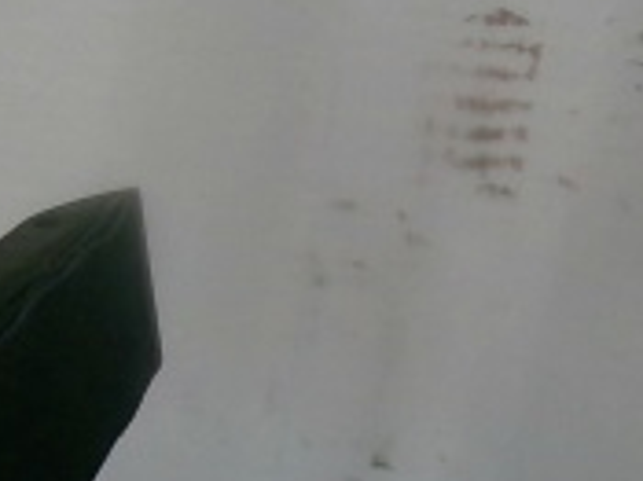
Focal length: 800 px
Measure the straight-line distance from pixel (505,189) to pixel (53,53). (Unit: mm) approx. 190 millimetres
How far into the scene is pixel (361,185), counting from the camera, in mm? approx. 314 millimetres
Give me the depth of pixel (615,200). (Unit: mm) approx. 295 millimetres
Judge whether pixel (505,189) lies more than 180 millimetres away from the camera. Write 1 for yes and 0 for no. 1
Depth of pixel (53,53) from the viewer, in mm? approx. 336 millimetres
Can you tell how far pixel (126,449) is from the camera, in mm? approx. 342 millimetres
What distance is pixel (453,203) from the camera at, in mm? approx. 307 millimetres
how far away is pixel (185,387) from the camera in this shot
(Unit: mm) approx. 335 millimetres
